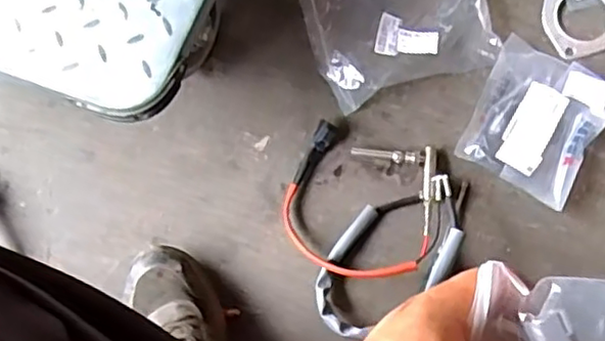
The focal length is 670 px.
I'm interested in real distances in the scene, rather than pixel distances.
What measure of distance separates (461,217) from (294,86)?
10.33 inches

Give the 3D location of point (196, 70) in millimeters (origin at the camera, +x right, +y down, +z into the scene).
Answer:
(-125, -120, 840)

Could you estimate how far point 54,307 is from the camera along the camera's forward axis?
40.4 centimetres

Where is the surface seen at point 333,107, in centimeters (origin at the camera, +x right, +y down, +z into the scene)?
(4.1, -7.7, 82.8)

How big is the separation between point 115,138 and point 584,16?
0.60 metres

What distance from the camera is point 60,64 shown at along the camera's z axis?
2.182 feet

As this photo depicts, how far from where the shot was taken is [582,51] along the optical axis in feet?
2.68

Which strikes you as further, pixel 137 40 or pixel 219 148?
pixel 219 148

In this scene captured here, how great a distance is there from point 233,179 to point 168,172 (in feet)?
0.26

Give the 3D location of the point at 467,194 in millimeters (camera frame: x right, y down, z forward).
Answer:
(197, 28, 779)

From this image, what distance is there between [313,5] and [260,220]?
263mm

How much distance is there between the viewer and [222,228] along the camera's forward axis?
796mm

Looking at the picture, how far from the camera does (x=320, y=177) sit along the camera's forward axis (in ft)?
2.63

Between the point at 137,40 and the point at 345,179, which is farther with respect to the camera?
the point at 345,179

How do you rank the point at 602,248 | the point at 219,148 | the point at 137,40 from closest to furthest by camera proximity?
the point at 137,40 → the point at 602,248 → the point at 219,148

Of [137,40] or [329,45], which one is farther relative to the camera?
[329,45]

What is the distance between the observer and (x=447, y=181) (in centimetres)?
75.8

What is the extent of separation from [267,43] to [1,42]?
31.3cm

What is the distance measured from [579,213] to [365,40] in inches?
12.76

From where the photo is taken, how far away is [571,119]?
2.532 feet

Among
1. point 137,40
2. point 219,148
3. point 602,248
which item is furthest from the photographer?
point 219,148

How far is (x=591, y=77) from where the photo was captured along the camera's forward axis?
78.5 centimetres

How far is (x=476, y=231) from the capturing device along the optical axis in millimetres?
769
